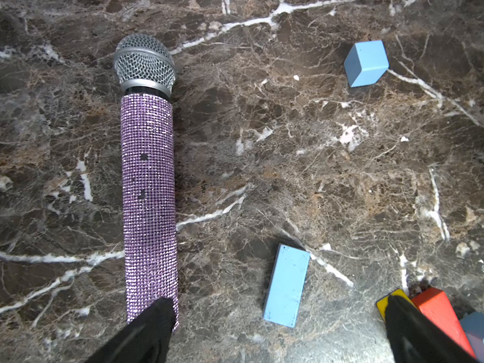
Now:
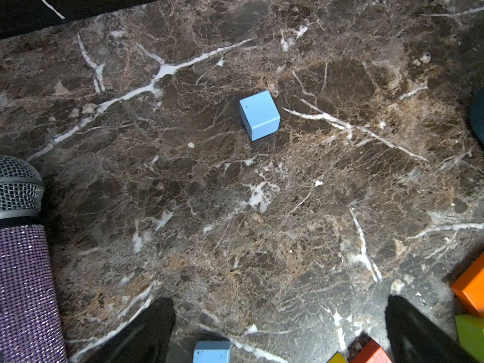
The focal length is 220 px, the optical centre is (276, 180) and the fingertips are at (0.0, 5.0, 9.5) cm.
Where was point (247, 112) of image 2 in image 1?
[360, 54]
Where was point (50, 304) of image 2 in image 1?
[172, 171]
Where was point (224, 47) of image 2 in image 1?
out of view
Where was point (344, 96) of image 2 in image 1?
[440, 68]
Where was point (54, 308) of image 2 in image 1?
[173, 177]
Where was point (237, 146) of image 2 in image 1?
[336, 88]
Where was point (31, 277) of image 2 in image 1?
[166, 142]
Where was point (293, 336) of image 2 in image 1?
[362, 264]
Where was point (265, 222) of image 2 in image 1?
[351, 160]
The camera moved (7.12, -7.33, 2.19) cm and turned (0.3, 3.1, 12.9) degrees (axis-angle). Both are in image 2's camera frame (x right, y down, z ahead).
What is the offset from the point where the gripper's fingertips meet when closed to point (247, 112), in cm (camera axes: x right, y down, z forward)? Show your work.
In image 1: (360, 54)
Lens distortion: small
Without the rotation = (360, 54) rotated by (-0.3, -3.1, -12.9) degrees = (317, 43)
Disparity in x = 317 - 247 = 70 px
Pixels from centre = 317 - 276 = 41 px
Depth = (focal length * move right - pixels from centre * move ahead) / disparity = (220 * 7.12 - 41 * 2.19) / 70 = (1566.4 - 89.79) / 70 = 1476.61 / 70 = 21.1 cm
Right of the camera: about -2.7 cm
Down from the camera: about -6.2 cm
Offset = (right, down, depth) - fingertips = (-2.7, -6.2, 21.1) - (0.0, 5.0, 9.5) = (-2.7, -11.2, 11.6) cm
If I closed now, would that point be between the fingertips? no
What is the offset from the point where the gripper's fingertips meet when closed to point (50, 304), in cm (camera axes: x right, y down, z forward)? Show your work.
In image 1: (172, 171)
Lens distortion: small
Without the rotation = (172, 171) rotated by (-0.3, -3.1, -12.9) degrees = (158, 197)
Disparity in x = 158 - 50 = 108 px
Pixels from centre = 158 - 276 = -118 px
Depth = (focal length * move right - pixels from centre * move ahead) / disparity = (220 * 7.12 - (-118) * 2.19) / 108 = (1566.4 - (-258.42)) / 108 = 1824.82 / 108 = 16.9 cm
Right of the camera: about -17.4 cm
Down from the camera: about 9.0 cm
Offset = (right, down, depth) - fingertips = (-17.4, 9.0, 16.9) - (0.0, 5.0, 9.5) = (-17.4, 4.0, 7.4) cm
If I closed now, would that point be between the fingertips? no
